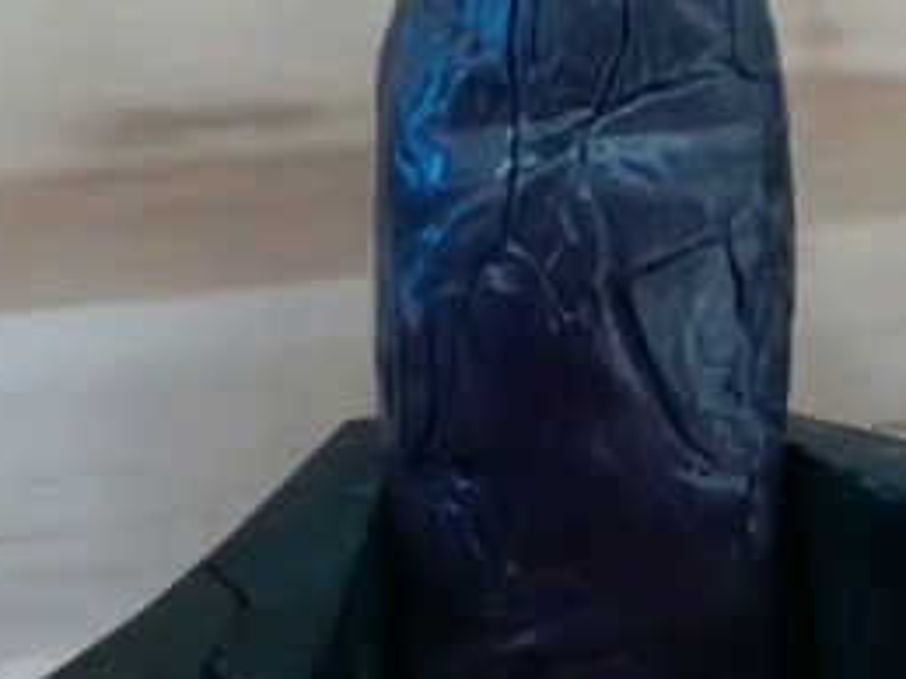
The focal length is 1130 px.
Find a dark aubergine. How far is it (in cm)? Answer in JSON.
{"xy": [582, 110], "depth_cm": 8.4}
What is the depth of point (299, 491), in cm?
8.5
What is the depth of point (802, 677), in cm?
7.6
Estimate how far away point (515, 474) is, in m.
0.082
